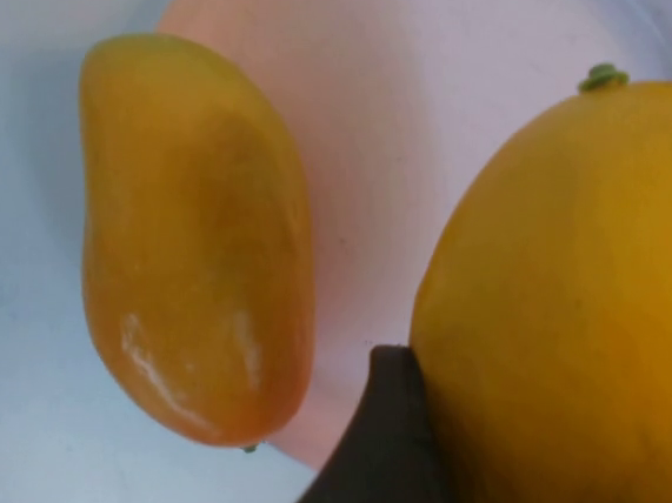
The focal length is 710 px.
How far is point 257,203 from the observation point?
19.1 cm

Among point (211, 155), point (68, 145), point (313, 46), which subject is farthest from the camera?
point (68, 145)

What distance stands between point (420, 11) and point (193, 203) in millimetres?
90

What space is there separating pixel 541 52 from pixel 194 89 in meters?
0.10

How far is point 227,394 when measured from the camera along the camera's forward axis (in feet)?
0.67

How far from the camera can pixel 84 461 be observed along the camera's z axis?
0.30 m

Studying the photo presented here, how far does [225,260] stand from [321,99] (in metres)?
0.07

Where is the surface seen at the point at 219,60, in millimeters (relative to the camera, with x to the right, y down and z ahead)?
(-32, -53, 201)

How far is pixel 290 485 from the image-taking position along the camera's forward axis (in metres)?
0.27

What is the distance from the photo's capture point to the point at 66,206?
0.27 metres

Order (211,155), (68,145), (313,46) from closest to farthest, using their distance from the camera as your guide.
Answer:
1. (211,155)
2. (313,46)
3. (68,145)

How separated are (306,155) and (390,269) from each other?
1.82 inches

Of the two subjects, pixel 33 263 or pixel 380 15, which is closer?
pixel 380 15

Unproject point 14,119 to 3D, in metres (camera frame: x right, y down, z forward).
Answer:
(-0.120, -0.049, 0.271)

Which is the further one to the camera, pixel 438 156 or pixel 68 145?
pixel 68 145

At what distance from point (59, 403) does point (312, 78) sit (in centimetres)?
17.2

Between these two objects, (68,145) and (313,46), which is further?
(68,145)

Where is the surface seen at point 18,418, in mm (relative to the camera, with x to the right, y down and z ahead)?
(-133, 71, 303)

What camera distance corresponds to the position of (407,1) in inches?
8.43

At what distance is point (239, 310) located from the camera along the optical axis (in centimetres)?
19.3

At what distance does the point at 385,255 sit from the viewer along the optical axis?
9.21 inches

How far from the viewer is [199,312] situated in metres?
0.19

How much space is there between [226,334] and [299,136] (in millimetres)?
73
